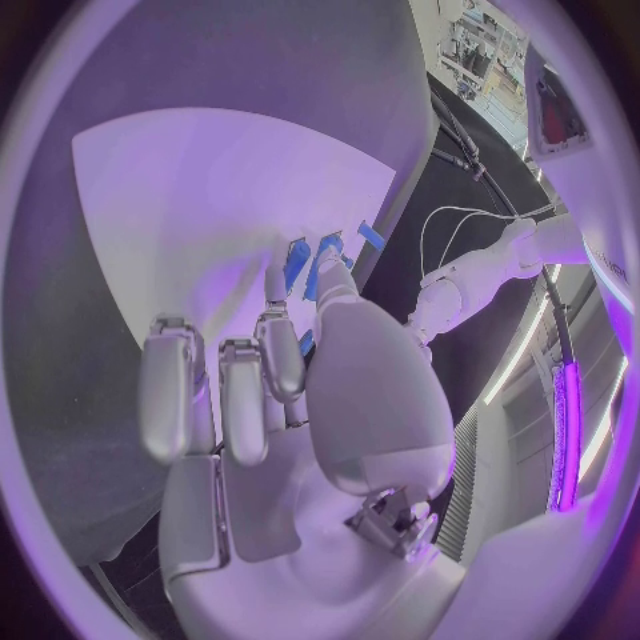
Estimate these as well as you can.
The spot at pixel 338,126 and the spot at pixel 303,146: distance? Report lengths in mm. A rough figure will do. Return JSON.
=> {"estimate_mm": 40}
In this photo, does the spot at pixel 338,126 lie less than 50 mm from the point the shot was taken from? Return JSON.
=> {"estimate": false}
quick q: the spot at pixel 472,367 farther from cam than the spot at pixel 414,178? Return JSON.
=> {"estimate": true}
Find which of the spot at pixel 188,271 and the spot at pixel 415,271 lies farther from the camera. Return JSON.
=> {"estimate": "spot at pixel 415,271"}
